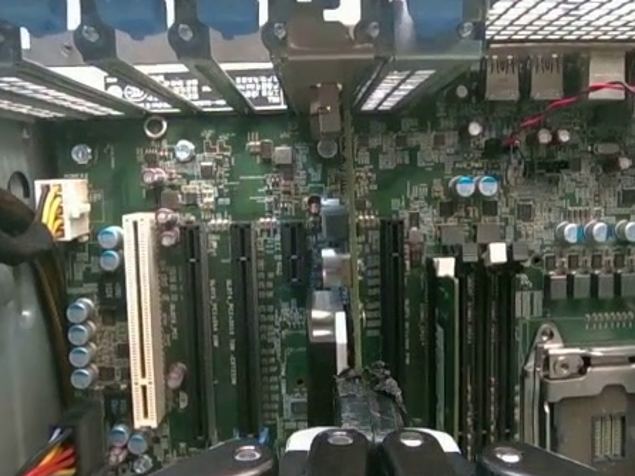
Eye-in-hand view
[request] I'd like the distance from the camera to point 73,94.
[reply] Roughly 17 centimeters from the viewpoint.
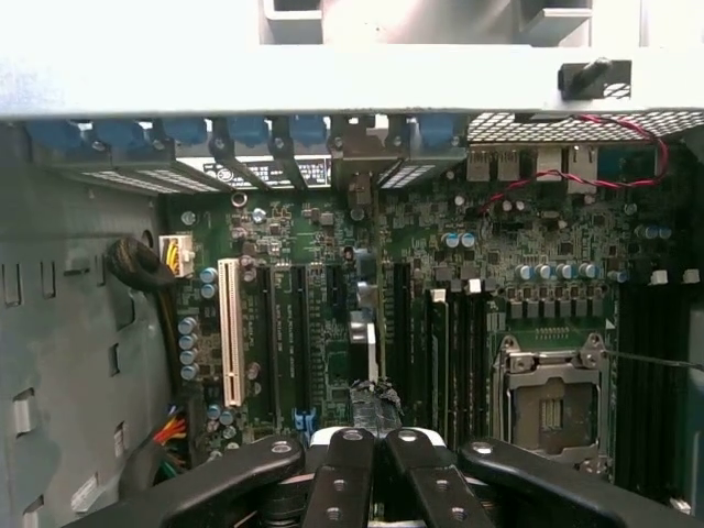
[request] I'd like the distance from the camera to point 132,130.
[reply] Roughly 14 centimeters from the viewpoint.
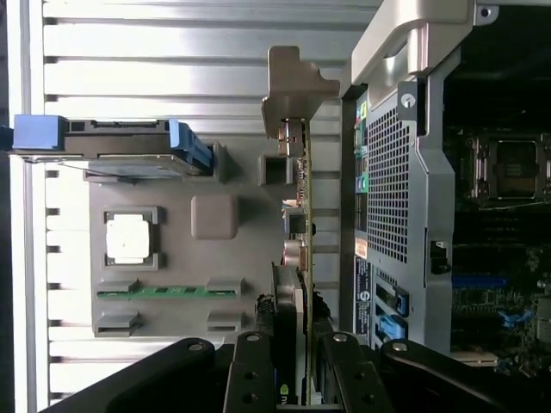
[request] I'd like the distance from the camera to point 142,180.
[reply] Roughly 35 centimeters from the viewpoint.
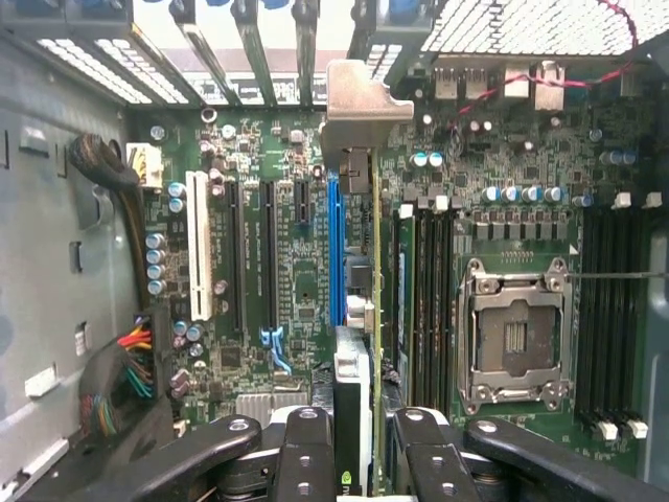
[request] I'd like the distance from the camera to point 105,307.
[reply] Roughly 21 centimeters from the viewpoint.
